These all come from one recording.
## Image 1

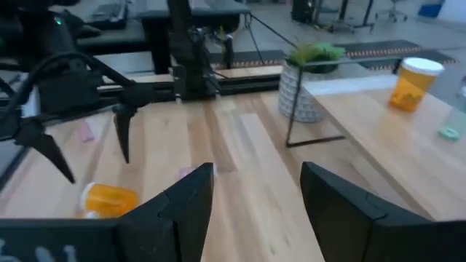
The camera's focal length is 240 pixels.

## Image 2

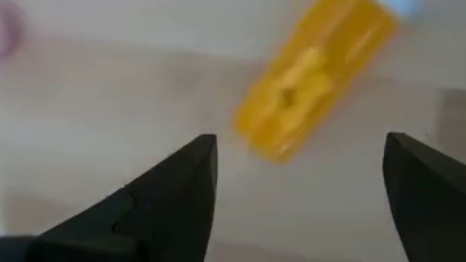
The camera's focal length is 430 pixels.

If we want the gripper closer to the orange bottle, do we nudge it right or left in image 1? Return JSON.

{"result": "right"}

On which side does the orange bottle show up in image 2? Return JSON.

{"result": "right"}

